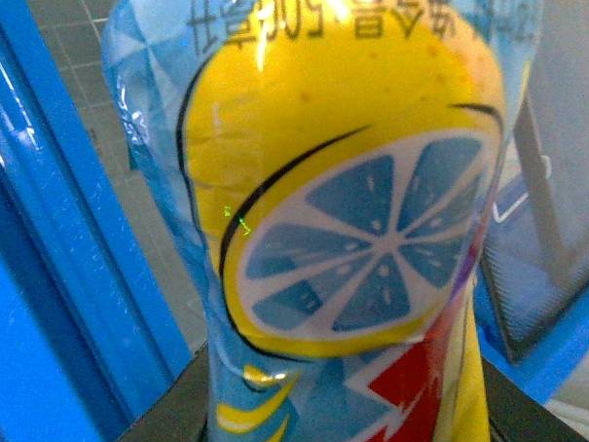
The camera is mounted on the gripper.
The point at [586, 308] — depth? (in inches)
approximately 11.0 in
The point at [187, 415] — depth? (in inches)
approximately 2.4 in
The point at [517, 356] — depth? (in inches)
approximately 9.5 in
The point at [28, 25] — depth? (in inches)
approximately 5.2 in
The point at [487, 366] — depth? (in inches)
approximately 2.9 in
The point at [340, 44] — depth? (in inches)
approximately 2.0 in
